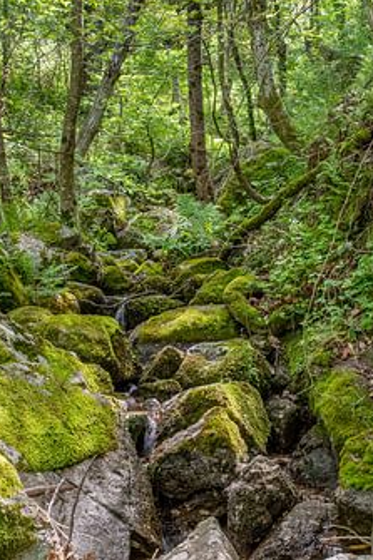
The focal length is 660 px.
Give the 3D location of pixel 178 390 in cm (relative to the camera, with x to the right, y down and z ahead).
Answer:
(-9, 118, 698)

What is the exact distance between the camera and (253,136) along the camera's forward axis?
1613cm

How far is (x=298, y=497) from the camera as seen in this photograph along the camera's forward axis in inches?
197

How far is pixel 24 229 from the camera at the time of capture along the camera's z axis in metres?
10.9

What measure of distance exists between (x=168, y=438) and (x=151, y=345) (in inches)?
110

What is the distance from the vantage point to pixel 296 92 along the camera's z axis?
12876mm

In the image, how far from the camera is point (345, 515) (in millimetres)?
4513

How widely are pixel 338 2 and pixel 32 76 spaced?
1020cm

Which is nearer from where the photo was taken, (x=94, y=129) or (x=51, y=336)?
(x=51, y=336)

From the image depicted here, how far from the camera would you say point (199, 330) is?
8.29 metres

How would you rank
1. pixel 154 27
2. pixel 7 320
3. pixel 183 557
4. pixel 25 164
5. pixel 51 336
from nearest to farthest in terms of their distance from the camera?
pixel 183 557
pixel 7 320
pixel 51 336
pixel 154 27
pixel 25 164

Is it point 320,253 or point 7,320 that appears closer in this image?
point 7,320

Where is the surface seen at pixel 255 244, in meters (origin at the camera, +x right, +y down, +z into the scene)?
(1.02, -0.51, 9.97)

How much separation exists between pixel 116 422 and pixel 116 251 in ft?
25.8

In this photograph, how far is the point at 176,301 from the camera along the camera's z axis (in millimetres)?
10050

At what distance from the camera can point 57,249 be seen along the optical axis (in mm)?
11301

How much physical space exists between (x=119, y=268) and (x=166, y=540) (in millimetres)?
6791

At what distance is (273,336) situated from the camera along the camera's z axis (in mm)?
7844

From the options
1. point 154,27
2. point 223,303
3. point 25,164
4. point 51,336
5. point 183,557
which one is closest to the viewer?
point 183,557

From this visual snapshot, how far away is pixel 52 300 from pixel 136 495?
444cm

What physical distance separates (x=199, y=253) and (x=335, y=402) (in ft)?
20.5

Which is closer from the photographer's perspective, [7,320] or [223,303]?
[7,320]

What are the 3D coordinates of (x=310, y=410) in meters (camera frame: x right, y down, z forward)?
(1.18, 1.25, 6.23)
